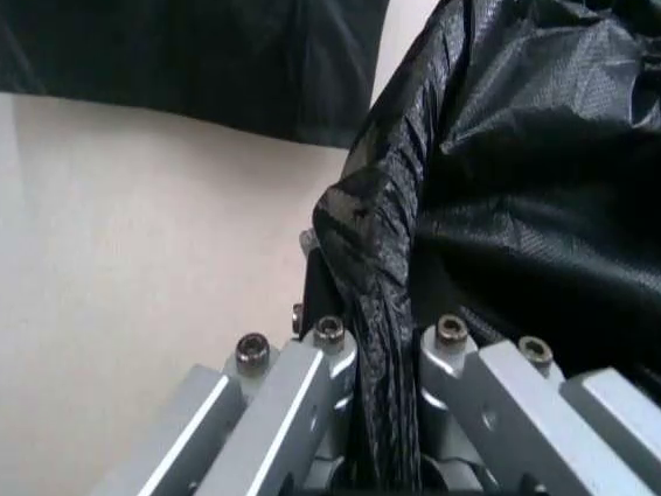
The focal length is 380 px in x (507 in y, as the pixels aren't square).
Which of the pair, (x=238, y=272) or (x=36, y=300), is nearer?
(x=36, y=300)

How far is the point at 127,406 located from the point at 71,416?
0.165ft

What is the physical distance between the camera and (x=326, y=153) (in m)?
0.419

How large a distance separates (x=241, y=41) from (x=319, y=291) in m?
0.256

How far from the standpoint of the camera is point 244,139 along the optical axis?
0.371 m

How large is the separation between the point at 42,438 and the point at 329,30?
408mm

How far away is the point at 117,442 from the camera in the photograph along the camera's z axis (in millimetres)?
415

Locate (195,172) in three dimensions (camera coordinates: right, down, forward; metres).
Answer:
(-0.129, -0.055, 0.358)

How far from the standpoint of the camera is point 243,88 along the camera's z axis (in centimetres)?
32.3

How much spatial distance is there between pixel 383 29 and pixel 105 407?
16.63 inches

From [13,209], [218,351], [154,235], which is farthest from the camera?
[218,351]

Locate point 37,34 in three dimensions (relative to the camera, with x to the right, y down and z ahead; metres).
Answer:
(-0.197, -0.108, 0.249)

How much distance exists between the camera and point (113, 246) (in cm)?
34.6

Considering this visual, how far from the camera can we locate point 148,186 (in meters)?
0.343

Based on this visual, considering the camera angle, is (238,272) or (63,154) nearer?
(63,154)

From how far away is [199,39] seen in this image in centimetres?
30.0

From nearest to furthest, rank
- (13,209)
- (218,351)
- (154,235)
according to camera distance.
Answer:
(13,209)
(154,235)
(218,351)

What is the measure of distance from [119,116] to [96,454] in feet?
0.912

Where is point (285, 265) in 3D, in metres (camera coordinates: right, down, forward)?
(-0.053, 0.015, 0.443)

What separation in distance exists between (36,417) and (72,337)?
2.83 inches

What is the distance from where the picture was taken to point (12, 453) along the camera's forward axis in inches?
14.33

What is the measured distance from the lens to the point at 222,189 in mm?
376
